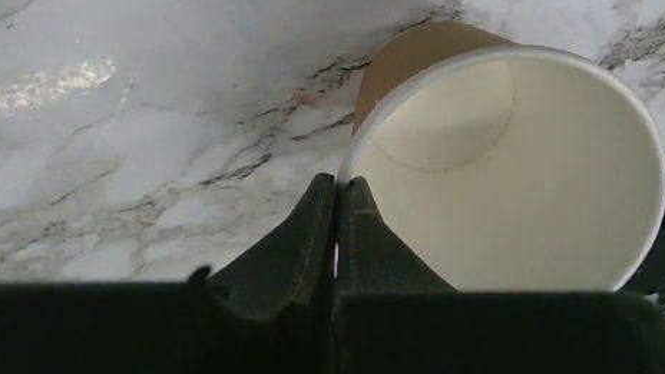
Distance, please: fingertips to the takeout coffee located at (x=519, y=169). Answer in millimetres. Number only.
83
